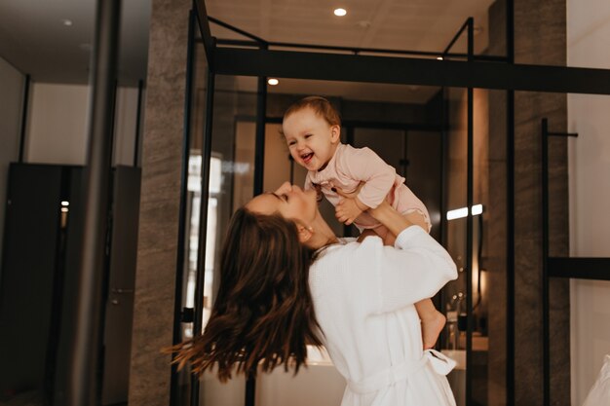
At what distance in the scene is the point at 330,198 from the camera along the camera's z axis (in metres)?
1.67

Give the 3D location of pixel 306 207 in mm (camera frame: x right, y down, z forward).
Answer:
(3, 12, 1301)

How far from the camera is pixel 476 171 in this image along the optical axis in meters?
3.15

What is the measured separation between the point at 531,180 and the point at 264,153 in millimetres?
1518

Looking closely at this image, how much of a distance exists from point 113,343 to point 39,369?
0.84 meters

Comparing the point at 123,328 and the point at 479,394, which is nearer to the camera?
the point at 479,394

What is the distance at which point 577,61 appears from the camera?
305 centimetres

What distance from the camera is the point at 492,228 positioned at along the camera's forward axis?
10.3ft

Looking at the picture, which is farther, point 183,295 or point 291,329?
point 183,295

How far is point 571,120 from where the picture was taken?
3074 millimetres

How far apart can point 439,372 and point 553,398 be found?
6.79ft

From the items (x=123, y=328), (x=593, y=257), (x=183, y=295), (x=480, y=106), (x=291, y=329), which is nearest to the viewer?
(x=291, y=329)

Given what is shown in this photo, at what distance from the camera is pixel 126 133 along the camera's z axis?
573 centimetres

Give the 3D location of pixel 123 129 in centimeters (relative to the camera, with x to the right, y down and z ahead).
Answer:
(-188, -76, 571)

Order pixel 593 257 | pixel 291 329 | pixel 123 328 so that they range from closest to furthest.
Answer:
pixel 291 329, pixel 593 257, pixel 123 328

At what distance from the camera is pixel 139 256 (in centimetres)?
304

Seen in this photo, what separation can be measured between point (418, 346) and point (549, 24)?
257 centimetres

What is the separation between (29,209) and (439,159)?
3647 millimetres

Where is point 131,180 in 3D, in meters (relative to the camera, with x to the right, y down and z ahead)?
(-1.49, -0.19, 4.73)

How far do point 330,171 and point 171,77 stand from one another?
1.89 m

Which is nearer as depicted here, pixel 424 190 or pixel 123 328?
pixel 424 190

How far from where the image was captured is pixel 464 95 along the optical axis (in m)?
3.18

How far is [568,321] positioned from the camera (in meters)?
3.07
